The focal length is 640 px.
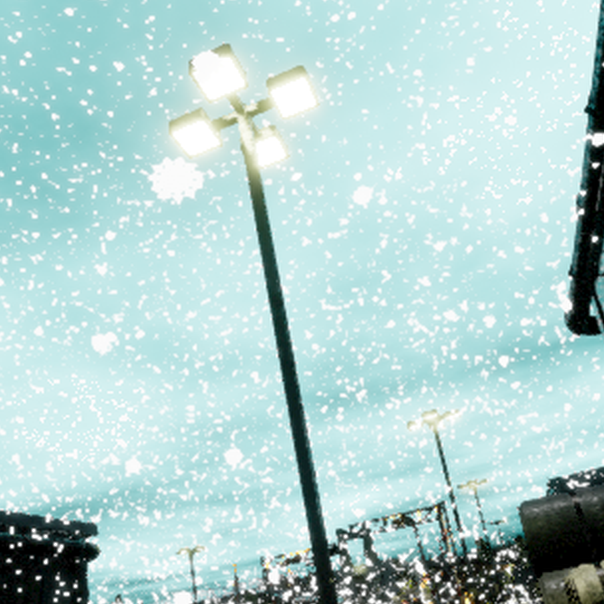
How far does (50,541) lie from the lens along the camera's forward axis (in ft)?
116

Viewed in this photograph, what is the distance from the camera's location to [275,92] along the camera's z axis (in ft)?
36.0

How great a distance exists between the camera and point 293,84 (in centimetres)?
1092

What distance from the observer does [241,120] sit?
11237 mm

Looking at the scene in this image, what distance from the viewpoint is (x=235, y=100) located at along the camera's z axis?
435 inches

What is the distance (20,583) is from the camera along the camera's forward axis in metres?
34.3

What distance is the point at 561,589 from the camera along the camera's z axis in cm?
1216

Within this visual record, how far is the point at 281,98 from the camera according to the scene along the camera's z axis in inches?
438
